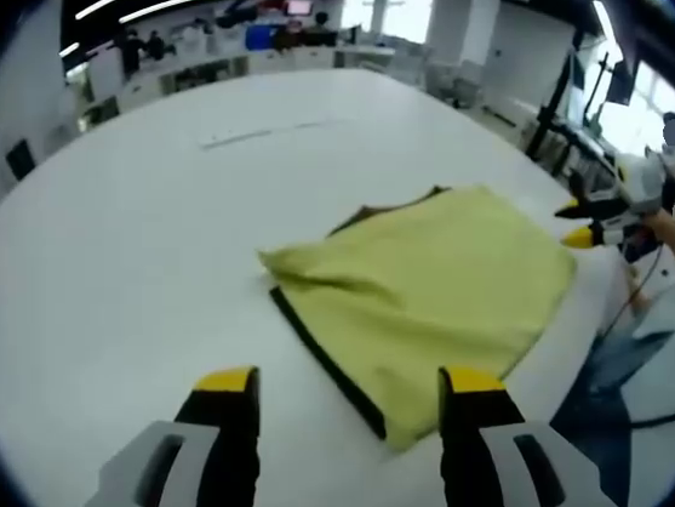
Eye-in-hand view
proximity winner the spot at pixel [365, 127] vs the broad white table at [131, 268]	The broad white table at [131, 268].
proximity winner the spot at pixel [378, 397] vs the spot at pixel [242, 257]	The spot at pixel [378, 397].
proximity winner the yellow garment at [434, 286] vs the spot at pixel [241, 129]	The yellow garment at [434, 286].
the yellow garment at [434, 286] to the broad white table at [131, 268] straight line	31.6 centimeters.
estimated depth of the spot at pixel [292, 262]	20.9 centimeters.
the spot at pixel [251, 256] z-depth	23.7 centimeters.
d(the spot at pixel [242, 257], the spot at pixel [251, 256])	0.9 centimeters.
